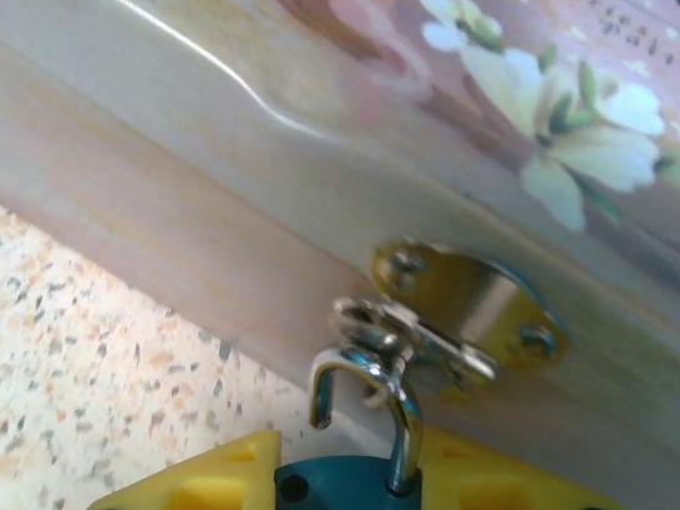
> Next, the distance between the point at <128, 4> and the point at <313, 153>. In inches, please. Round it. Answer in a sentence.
As the crow flies, the point at <128, 4> to the point at <313, 153> is 1 in.
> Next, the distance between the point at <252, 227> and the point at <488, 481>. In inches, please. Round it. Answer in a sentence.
As the crow flies, the point at <252, 227> to the point at <488, 481> is 2 in.
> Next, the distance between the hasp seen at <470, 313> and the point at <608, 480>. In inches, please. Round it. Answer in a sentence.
As the crow flies, the hasp seen at <470, 313> to the point at <608, 480> is 2 in.
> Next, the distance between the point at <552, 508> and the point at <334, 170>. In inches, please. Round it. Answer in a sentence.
As the crow flies, the point at <552, 508> to the point at <334, 170> is 2 in.
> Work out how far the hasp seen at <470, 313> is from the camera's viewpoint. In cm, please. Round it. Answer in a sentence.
From the lens, the hasp seen at <470, 313> is about 7 cm away.
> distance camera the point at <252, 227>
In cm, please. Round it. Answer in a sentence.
From the lens, the point at <252, 227> is about 8 cm away.
